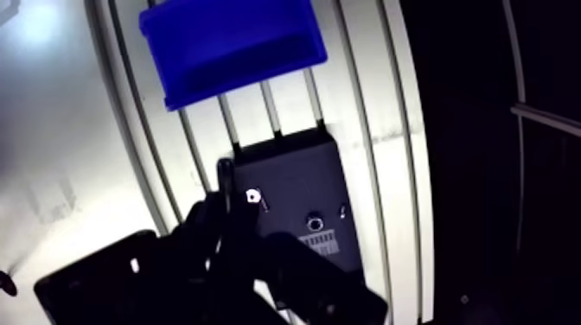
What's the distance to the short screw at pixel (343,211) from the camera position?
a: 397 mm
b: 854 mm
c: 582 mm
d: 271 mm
a
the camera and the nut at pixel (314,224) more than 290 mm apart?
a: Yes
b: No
a
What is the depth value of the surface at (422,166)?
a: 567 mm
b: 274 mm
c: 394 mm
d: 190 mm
c
